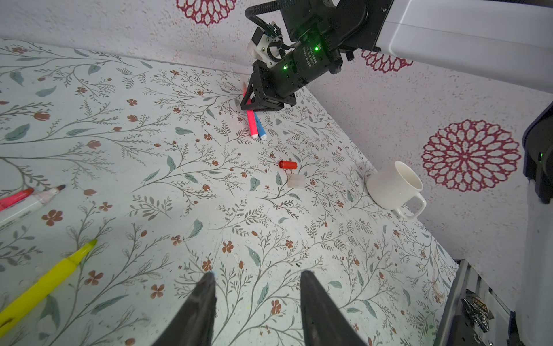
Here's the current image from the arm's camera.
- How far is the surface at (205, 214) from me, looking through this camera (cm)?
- 28.8 cm
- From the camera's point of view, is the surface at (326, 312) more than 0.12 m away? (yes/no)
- no
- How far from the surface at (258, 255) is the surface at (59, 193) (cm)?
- 25.6 cm
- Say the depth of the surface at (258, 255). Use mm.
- 285 mm
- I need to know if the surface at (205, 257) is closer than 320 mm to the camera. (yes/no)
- yes
